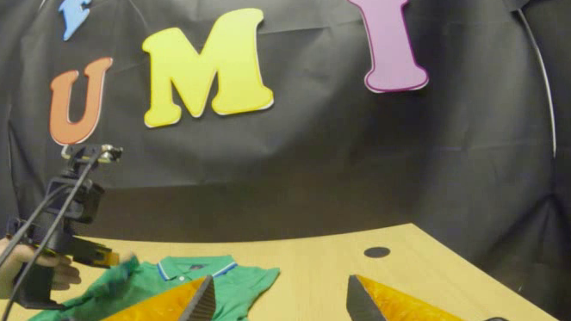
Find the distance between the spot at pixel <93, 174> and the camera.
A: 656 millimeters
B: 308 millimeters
A
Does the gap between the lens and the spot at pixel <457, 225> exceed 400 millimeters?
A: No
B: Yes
B
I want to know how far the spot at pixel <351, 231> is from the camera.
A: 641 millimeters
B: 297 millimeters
A
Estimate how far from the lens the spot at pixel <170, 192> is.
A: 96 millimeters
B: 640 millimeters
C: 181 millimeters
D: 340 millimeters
B
